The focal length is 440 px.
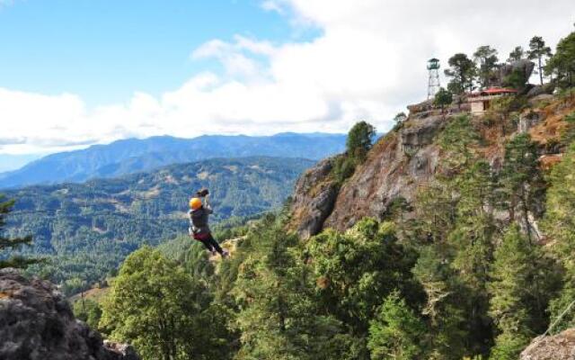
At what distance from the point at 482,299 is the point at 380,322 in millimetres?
18238

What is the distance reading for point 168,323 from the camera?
121 feet

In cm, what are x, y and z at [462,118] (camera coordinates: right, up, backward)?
(2919, 1028, -7375)

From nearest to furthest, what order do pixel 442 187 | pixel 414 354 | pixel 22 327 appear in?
1. pixel 22 327
2. pixel 414 354
3. pixel 442 187

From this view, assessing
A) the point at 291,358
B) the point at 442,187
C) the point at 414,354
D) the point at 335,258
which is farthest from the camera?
the point at 442,187

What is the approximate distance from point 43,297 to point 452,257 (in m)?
51.1

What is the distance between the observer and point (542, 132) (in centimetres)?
7794

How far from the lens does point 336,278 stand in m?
42.3

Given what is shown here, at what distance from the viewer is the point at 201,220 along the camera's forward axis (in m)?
20.3

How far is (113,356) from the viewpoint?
1789cm

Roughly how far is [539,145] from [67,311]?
75.7 m

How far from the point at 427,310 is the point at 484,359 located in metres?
9.31

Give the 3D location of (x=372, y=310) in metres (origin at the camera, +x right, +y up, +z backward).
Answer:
(7.92, -12.19, -41.16)

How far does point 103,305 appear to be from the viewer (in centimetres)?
3656

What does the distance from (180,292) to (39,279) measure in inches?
751

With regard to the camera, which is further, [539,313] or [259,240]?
[539,313]

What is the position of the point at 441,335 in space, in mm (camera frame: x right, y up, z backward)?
(13940, -14021, -39938)

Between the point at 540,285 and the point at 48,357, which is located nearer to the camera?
the point at 48,357

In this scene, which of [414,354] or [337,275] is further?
[337,275]

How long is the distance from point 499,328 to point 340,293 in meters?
18.4

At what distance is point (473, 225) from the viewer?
55406 mm

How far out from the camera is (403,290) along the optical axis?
43781 mm

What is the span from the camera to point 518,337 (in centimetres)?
3969
